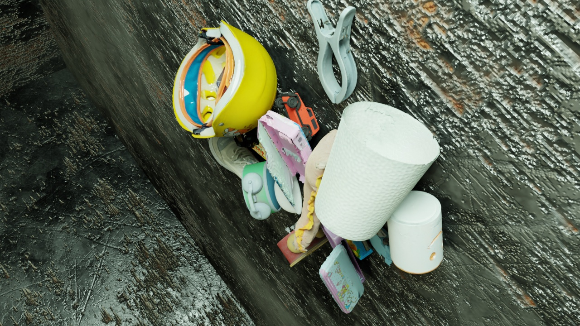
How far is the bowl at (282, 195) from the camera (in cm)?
93.5
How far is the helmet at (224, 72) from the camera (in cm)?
80.0
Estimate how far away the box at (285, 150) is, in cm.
79.6
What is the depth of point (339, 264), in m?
0.844
